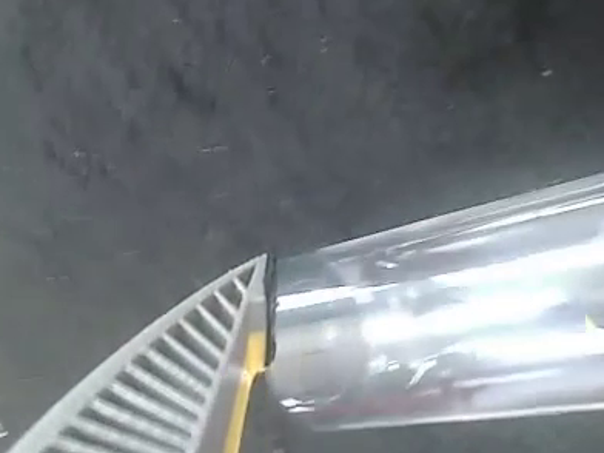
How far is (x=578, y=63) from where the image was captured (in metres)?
0.137

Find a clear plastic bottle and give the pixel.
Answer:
(487, 285)

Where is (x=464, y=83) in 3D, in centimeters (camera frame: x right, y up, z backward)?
(3.6, 3.2, -15.2)

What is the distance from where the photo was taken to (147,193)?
22.5 cm

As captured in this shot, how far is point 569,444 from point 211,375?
0.100 metres

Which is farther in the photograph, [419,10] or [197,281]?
[197,281]

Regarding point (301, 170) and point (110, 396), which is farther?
point (301, 170)

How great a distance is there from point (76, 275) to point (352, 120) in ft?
0.454

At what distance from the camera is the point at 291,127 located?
0.183 meters

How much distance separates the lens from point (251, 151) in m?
0.194

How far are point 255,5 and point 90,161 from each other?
9.0cm

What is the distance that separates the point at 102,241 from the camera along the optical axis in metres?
0.247

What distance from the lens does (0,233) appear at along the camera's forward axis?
11.33 inches

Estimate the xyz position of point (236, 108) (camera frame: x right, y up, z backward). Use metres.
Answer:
(-0.018, 0.033, -0.193)

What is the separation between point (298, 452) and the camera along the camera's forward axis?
21.4 centimetres

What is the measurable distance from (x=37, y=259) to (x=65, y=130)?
6.0cm

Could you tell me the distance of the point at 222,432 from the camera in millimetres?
101

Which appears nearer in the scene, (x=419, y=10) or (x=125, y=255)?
(x=419, y=10)
